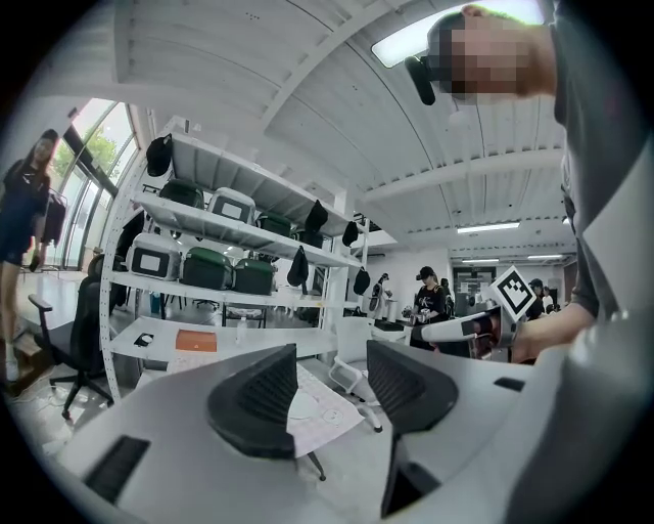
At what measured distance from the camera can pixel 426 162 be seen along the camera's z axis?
65.47 inches

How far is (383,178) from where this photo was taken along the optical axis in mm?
2217

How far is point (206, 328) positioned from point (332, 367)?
45.07 inches

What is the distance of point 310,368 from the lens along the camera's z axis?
1.604 m

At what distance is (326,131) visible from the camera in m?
1.512

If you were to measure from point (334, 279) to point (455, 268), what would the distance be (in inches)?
219.75

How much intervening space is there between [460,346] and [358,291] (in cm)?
139.4

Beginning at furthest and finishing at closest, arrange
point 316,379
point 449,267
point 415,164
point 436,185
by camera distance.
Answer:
point 449,267
point 436,185
point 415,164
point 316,379

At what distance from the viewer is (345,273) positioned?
84.33 inches

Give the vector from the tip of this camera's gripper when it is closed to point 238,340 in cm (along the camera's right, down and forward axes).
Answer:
(-60.7, 43.9, 75.1)

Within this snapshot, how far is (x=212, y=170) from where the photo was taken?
35.39 inches

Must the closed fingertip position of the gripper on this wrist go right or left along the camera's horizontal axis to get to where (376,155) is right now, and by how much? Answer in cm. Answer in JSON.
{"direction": "right", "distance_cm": 61.9}

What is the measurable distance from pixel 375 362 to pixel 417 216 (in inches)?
144.83

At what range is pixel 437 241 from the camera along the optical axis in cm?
382.1

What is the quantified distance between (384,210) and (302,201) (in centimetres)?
232.9

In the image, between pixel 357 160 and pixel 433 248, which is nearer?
pixel 357 160

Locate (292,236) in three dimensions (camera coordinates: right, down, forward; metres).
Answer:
(-0.338, -0.254, 1.353)

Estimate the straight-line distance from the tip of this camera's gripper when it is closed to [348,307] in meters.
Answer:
1.425

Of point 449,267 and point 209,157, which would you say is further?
point 449,267

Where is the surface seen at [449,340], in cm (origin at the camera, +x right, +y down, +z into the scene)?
(16.5, 10.5, 17.0)

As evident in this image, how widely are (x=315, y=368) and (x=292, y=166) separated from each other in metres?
2.550

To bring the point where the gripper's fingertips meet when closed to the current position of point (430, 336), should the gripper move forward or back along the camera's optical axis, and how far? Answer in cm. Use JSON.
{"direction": "forward", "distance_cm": 7.4}

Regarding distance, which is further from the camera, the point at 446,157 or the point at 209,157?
the point at 446,157

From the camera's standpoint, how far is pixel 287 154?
5.454ft

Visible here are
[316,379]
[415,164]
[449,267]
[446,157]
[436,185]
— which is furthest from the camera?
[449,267]

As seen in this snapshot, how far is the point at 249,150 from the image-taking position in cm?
189.9

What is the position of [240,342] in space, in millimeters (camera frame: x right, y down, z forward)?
(-589, 509, 867)
